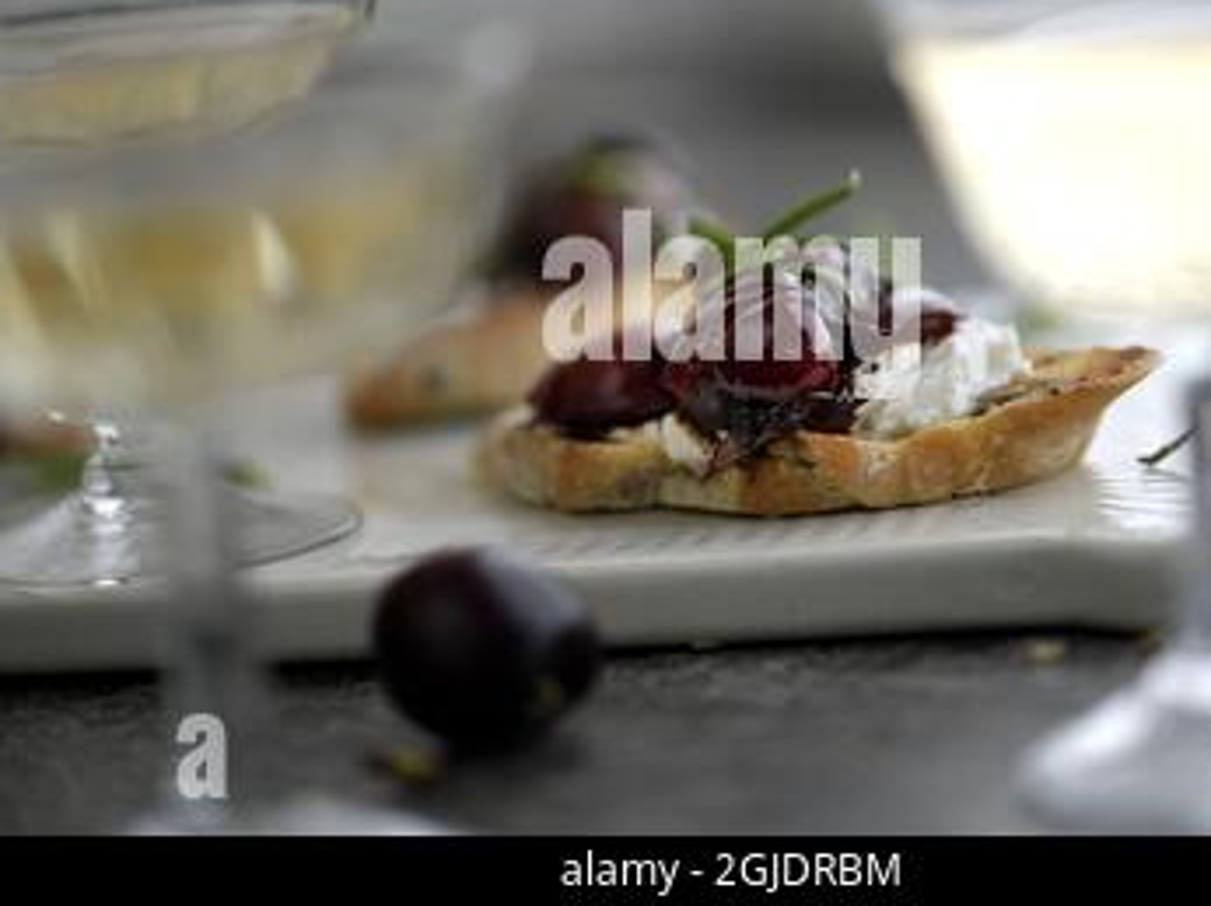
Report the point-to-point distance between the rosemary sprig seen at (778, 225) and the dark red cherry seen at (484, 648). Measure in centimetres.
approximately 9.8 cm
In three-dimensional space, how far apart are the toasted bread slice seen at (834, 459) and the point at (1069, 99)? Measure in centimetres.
approximately 11.3 cm
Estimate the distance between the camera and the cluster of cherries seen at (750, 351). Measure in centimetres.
approximately 59.7 cm
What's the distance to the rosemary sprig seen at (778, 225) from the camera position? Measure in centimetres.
approximately 60.0 cm
